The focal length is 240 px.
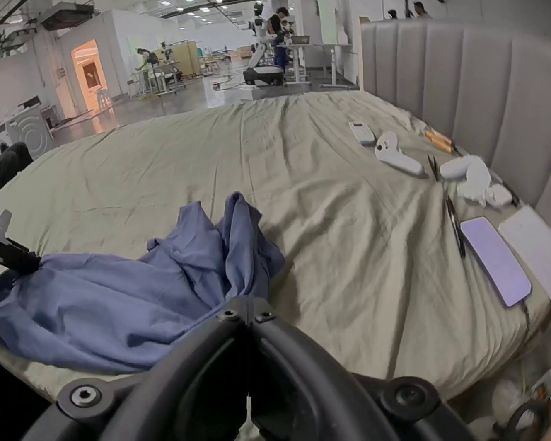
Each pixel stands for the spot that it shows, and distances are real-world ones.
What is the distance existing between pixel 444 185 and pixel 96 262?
0.631 m

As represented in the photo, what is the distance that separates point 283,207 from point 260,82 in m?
4.074

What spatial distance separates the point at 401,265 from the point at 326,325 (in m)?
0.130

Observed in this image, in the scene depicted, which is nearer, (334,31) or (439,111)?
(439,111)

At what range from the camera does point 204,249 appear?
10.84 inches

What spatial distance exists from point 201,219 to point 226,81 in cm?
548.5

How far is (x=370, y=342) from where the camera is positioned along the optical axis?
220 mm

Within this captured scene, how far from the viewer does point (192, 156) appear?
579 millimetres

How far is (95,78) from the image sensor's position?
4.718 metres

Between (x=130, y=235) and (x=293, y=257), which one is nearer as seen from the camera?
(x=293, y=257)

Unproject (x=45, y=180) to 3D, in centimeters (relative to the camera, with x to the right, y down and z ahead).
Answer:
(-86.5, -12.9, 59.0)

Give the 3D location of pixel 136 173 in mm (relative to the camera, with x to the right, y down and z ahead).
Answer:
(-362, -117, 533)

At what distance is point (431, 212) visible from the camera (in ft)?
1.162

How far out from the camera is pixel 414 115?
0.680 m

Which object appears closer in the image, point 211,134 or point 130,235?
point 130,235

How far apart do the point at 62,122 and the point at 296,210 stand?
8153 mm

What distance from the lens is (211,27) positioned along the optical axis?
507.3 cm

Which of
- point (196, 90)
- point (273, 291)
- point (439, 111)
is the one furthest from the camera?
point (196, 90)

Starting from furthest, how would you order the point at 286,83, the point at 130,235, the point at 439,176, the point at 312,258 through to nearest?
the point at 286,83
the point at 439,176
the point at 130,235
the point at 312,258

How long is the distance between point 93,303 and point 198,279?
0.141 metres

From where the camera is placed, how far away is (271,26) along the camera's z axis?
10.169 feet

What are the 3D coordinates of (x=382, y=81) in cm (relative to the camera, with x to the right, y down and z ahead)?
(46.5, -56.0, 80.9)

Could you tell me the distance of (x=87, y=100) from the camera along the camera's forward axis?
4.909m
